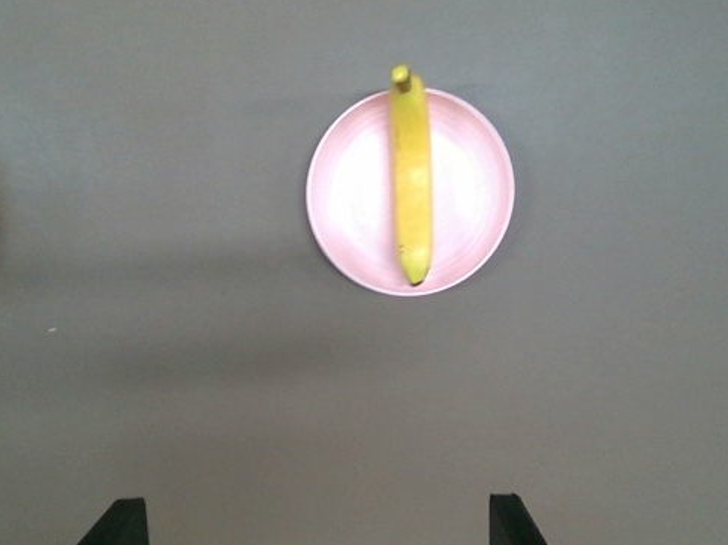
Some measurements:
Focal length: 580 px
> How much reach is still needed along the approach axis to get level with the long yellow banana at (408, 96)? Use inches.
13.6 inches.
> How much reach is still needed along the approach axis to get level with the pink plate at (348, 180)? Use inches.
16.4 inches.
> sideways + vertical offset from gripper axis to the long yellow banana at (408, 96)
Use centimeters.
Right: 5.7 centimeters, then up: 18.7 centimeters.
